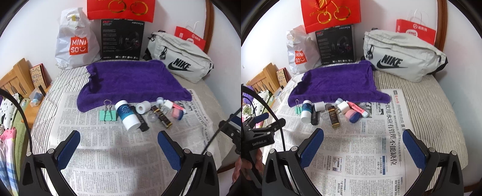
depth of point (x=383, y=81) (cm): 38.3
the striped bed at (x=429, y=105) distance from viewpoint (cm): 28.6
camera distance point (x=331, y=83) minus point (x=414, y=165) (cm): 21.6
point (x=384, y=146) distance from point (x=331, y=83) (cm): 32.0
